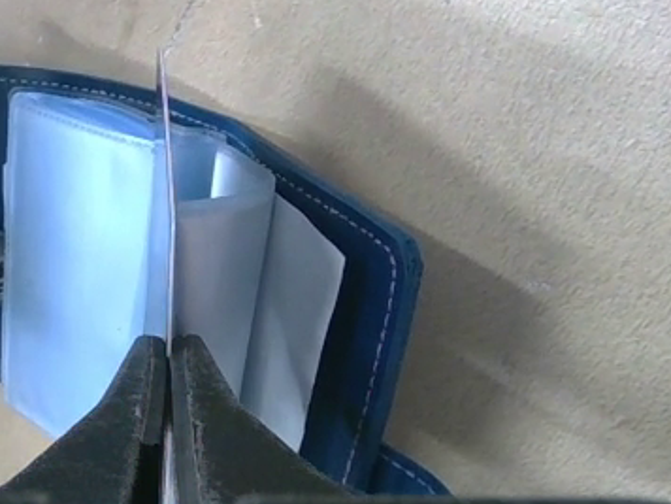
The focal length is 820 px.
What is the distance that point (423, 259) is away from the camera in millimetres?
170

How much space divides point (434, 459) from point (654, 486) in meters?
0.042

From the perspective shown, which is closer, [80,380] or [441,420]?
[441,420]

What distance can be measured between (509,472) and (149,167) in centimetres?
9.8

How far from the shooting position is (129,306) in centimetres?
19.4

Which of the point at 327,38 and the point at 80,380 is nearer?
the point at 327,38

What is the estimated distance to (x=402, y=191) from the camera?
17.0cm

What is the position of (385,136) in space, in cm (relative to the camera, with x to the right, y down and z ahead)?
(0.9, -2.3, 17.0)

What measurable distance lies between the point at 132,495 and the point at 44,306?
0.144 metres

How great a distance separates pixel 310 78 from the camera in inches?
6.96

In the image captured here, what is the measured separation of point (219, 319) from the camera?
0.562 ft

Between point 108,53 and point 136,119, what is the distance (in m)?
0.037

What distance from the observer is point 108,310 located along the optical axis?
7.75 inches

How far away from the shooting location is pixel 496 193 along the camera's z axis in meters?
0.159

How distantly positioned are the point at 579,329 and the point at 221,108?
0.092 m

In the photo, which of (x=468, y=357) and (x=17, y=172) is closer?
(x=468, y=357)

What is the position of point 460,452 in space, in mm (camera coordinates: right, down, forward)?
(24, 41, 173)

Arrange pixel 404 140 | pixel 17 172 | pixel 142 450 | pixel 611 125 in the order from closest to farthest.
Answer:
pixel 142 450 → pixel 611 125 → pixel 404 140 → pixel 17 172

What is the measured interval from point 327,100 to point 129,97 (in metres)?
0.062

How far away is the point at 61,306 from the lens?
0.668ft

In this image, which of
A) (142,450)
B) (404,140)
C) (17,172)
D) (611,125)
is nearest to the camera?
(142,450)

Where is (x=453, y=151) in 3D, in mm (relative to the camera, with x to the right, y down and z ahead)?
(21, -19, 162)

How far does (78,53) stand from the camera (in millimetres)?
219
